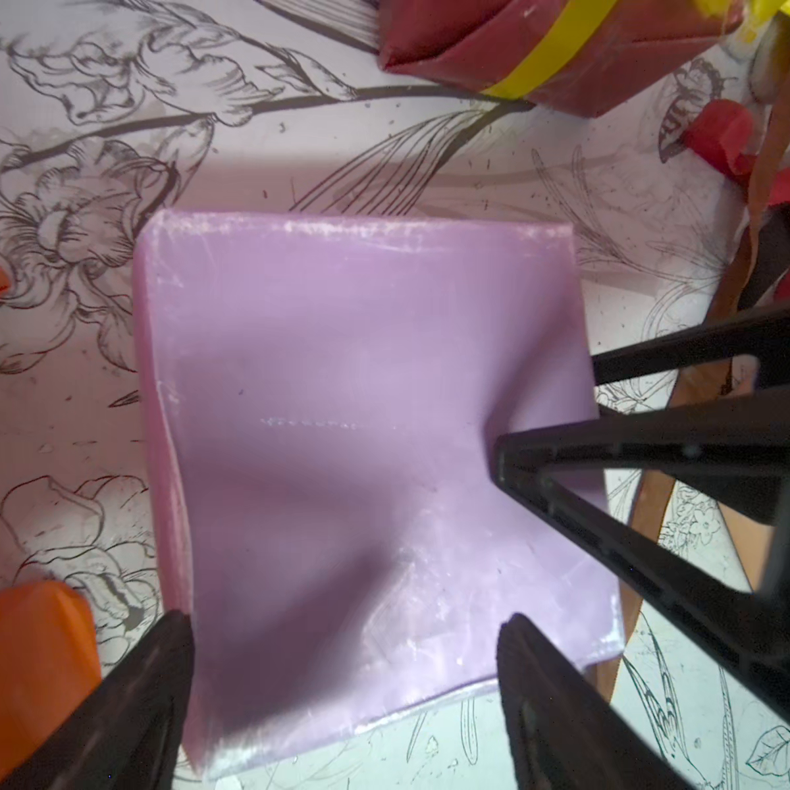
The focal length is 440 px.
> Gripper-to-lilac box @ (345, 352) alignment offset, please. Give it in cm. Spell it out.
zero centimetres left, then four centimetres up
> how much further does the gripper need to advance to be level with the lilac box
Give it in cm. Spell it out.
five centimetres
